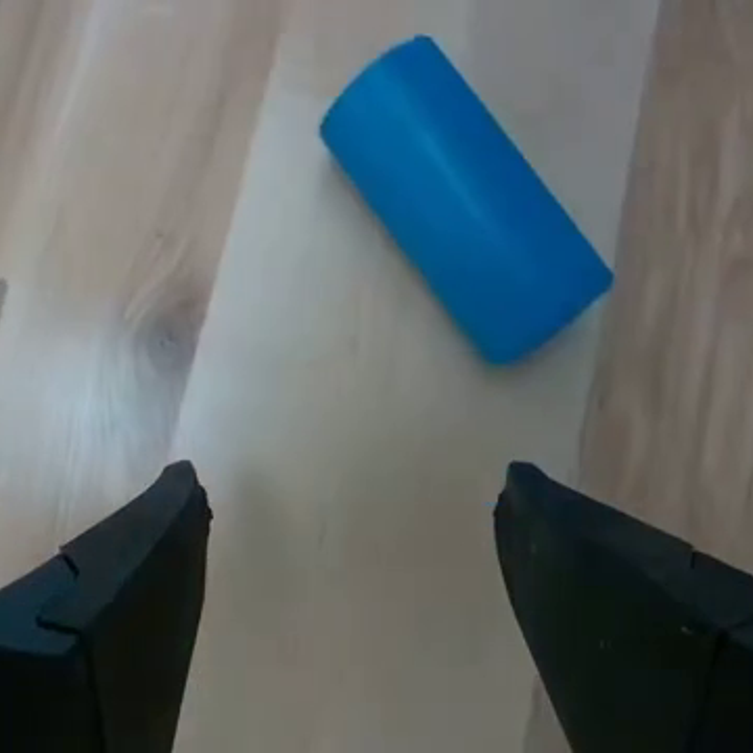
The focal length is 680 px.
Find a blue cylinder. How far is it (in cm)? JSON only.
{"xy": [444, 178], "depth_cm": 12.7}
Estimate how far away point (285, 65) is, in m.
0.156
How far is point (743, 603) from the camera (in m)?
0.063
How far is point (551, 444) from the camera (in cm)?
14.9
